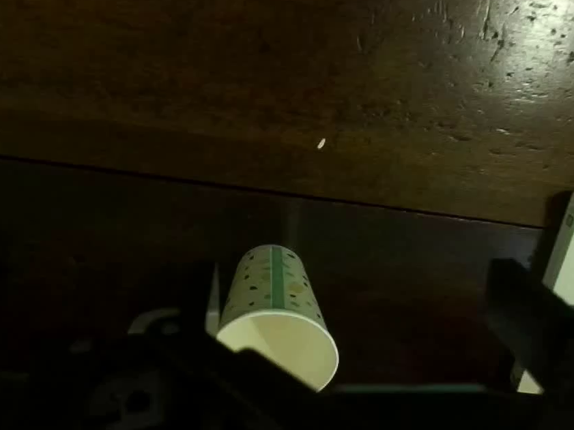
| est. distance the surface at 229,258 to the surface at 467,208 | 205 mm. |
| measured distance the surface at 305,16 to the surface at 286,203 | 144 mm. |
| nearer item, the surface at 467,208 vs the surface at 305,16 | The surface at 305,16. |
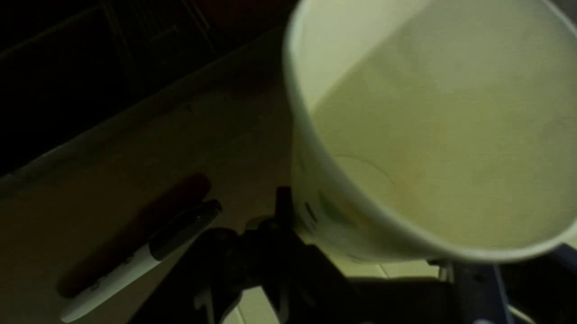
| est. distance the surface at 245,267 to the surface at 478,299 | 68 mm. |
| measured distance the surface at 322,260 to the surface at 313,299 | 16 mm. |
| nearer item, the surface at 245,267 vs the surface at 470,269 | The surface at 470,269. |
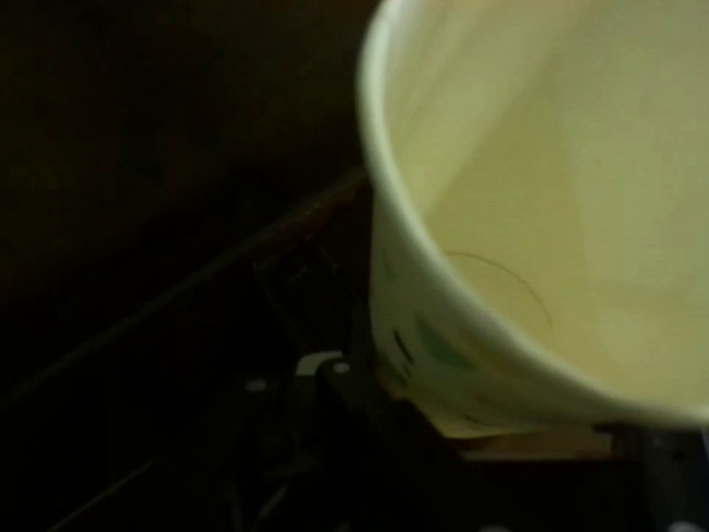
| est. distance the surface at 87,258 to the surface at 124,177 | 61 mm. |
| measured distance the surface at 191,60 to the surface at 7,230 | 156 mm. |
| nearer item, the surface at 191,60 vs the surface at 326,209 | The surface at 191,60. |
